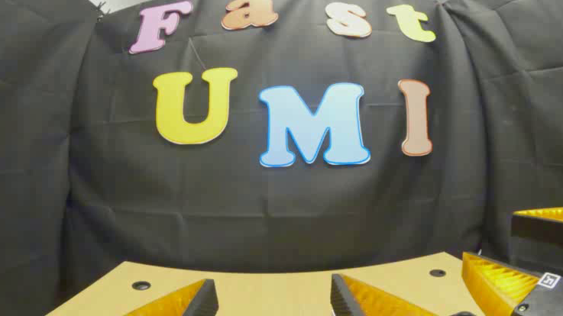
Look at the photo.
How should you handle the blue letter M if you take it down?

Gently, by its edges

From where the camera is, is the point at (x=367, y=110) the more distant one compared to the point at (x=112, y=282)? Yes or no?

Yes.

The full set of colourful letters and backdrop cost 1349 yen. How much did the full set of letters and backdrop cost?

The full set cost 1349 yen.

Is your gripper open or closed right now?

Open

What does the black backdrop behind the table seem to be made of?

Fabric

What's the depth of the desktop at (x=282, y=305) in this frame in cm? Number only.

54.9

